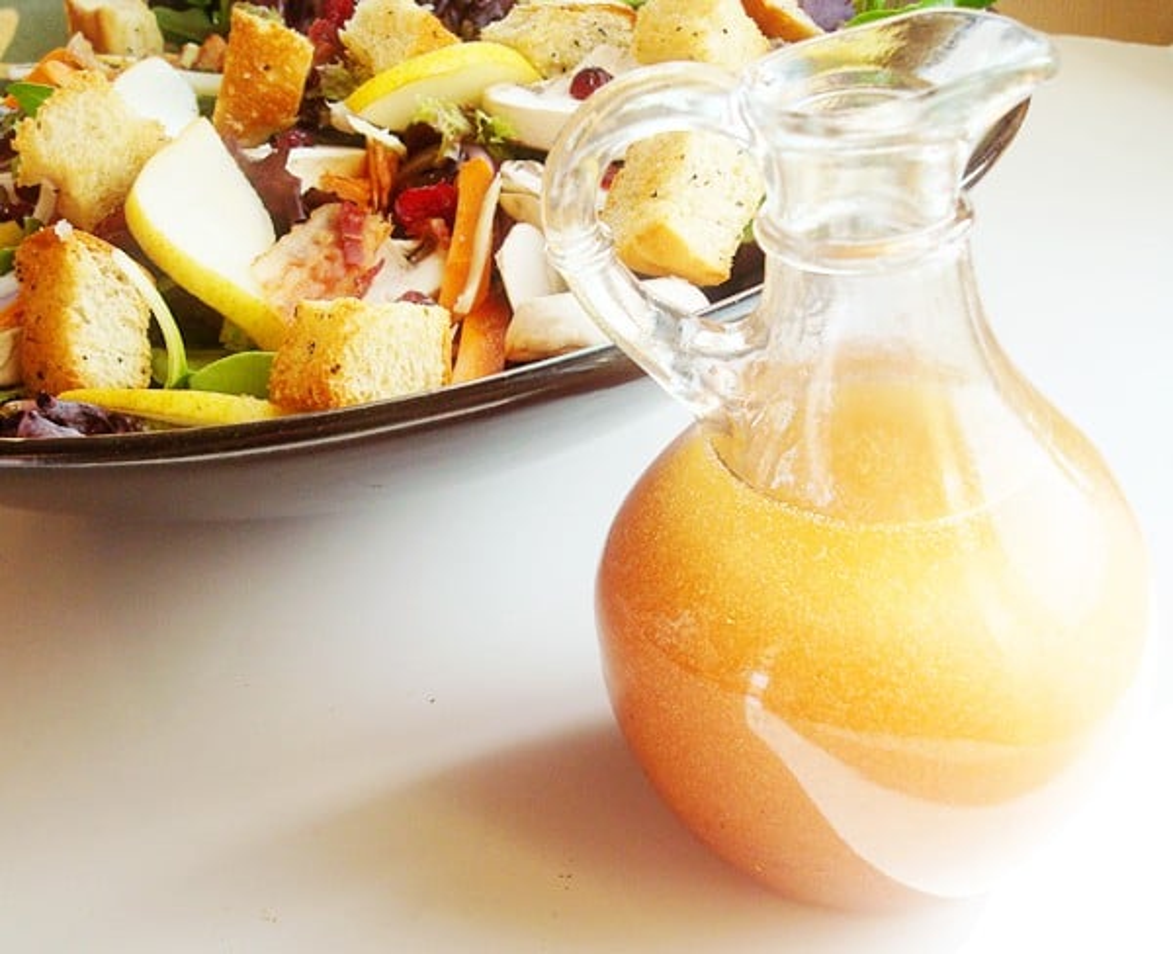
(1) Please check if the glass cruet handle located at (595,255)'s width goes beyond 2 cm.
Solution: yes
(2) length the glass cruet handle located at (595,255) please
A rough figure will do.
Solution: around 6 cm
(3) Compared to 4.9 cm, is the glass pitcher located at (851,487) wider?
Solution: yes
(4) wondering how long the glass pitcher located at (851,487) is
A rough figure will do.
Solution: around 14 cm
